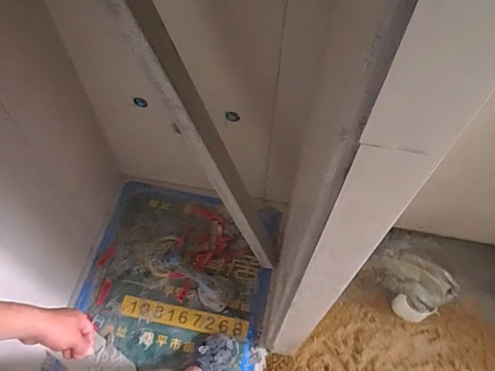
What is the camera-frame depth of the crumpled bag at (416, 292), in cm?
139.2
